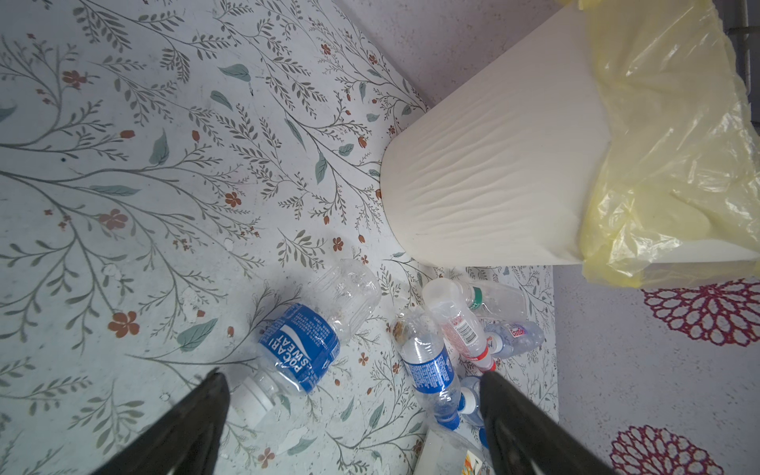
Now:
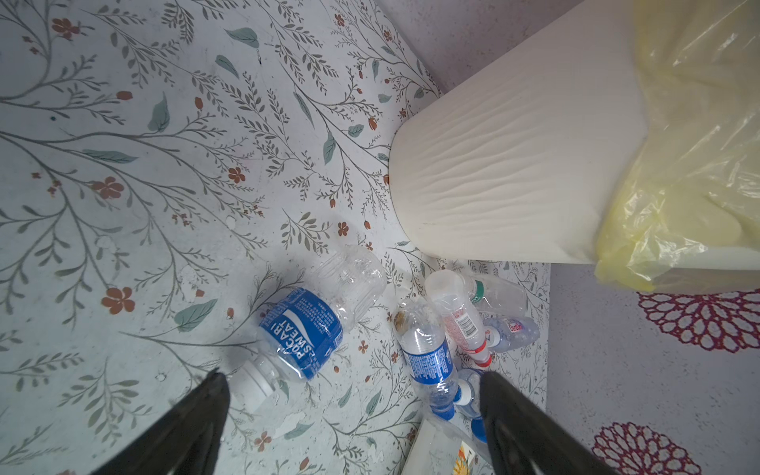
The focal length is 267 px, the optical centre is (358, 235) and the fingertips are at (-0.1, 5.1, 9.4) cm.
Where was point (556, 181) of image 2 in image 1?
[535, 186]
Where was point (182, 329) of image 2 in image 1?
[185, 349]
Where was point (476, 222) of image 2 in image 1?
[466, 230]
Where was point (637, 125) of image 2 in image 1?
[601, 131]
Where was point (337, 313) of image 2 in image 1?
[333, 325]
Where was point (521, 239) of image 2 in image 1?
[509, 243]
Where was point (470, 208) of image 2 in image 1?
[459, 217]
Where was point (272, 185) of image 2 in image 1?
[267, 207]
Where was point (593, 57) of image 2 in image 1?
[557, 72]
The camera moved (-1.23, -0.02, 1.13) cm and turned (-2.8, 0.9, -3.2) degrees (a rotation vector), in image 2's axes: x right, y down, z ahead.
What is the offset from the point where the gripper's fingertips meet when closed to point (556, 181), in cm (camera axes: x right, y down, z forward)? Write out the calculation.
Same point in image 1: (535, 186)
Lens distortion: small
With the camera's turn undone = (535, 186) rotated by (2.8, -0.9, 3.2) degrees = (533, 183)
Shift in x = 533 − 556 = -23 px
Pixels from centre = 533 − 358 = 175 px
Depth = (focal length × move right − pixels from centre × move ahead) / shift = (267 × (-1.23) − 175 × 1.13) / (-23) = (-328.41 − 197.75) / (-23) = -526.16 / (-23) = 22.9 cm
Right of the camera ≈ 17.2 cm
Down from the camera ≈ -4.4 cm
From the fingertips = (right, down, depth) − fingertips = (17.2, -4.4, 22.9) − (-0.1, 5.1, 9.4) = (17.3, -9.5, 13.5) cm
Would the fingertips close on that exact spot? no
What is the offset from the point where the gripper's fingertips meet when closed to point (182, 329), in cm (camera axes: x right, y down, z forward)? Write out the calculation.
Same point in image 1: (185, 349)
Lens distortion: small
With the camera's turn undone = (185, 349) rotated by (2.8, -0.9, 3.2) degrees = (177, 325)
Shift in x = 177 − 182 = -5 px, too small to triangulate
Estimated depth ≈ 21.3 cm
Right of the camera ≈ -13.9 cm
Down from the camera ≈ 7.0 cm
From the fingertips = (right, down, depth) − fingertips = (-13.9, 7.0, 21.3) − (-0.1, 5.1, 9.4) = (-13.8, 1.9, 11.9) cm
Would the fingertips close on that exact spot? no
